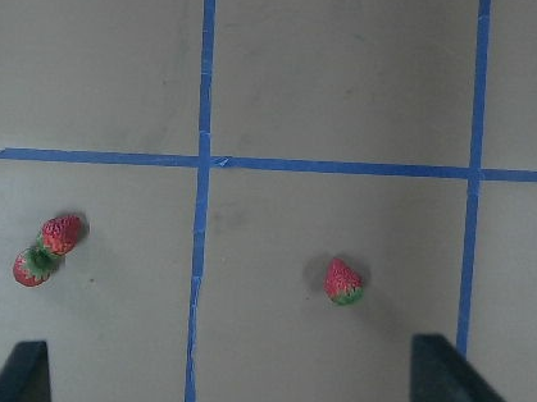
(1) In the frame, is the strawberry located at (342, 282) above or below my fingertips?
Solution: Above.
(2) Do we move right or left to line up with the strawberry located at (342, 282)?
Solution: Right.
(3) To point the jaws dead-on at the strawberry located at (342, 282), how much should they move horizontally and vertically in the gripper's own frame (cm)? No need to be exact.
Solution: 12 cm to the right; 10 cm down.
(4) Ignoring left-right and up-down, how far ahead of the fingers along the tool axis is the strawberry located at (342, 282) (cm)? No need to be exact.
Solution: 33 cm.
